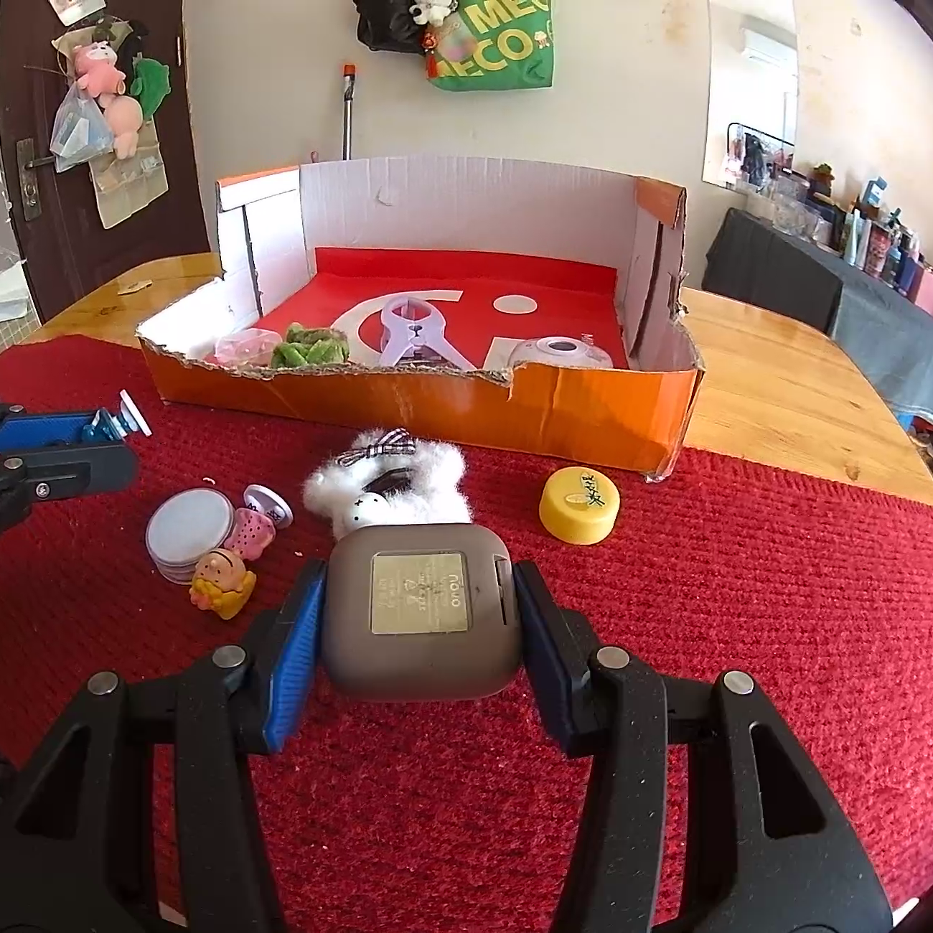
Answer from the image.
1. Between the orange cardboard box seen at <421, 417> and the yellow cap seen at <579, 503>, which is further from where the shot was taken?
The orange cardboard box.
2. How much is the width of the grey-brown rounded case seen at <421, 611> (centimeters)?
4.3 centimeters.
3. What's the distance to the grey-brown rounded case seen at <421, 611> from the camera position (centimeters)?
9.3 centimeters.
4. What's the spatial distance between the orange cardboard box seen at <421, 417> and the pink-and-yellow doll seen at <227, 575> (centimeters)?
9.6 centimeters.
